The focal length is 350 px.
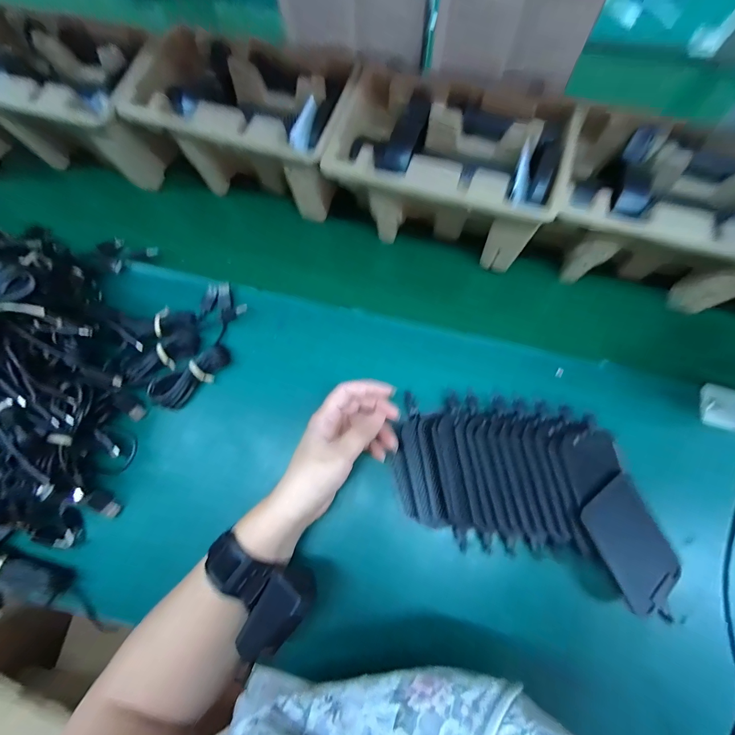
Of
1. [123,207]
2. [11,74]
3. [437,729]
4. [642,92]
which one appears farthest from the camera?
[642,92]

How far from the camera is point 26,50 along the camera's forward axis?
0.425 metres

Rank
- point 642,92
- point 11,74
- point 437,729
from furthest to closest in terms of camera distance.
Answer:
point 642,92, point 11,74, point 437,729

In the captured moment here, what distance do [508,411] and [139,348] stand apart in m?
0.379

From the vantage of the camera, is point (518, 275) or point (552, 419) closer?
point (552, 419)

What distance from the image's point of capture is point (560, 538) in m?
0.302

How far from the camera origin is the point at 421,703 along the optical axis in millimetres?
210

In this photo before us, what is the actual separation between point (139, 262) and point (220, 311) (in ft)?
0.484

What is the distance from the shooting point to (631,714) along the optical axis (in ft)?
0.982

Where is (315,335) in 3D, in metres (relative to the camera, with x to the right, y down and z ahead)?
(-0.064, -0.040, 0.431)

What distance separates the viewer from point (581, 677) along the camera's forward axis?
313mm

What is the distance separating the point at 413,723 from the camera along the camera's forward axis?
202 mm

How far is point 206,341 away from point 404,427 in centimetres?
23.6

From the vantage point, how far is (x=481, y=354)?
18.66 inches

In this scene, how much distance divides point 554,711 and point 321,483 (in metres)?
0.294

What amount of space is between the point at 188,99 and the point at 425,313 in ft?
1.180

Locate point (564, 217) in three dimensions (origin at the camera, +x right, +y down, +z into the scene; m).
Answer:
(0.183, -0.139, 0.324)

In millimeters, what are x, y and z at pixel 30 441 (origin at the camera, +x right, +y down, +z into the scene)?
(-276, 61, 286)

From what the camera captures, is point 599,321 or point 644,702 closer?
point 644,702

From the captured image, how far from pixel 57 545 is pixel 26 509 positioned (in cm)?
4.8

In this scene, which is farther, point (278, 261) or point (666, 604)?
point (278, 261)

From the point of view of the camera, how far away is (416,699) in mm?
213

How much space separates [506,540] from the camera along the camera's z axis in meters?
0.321
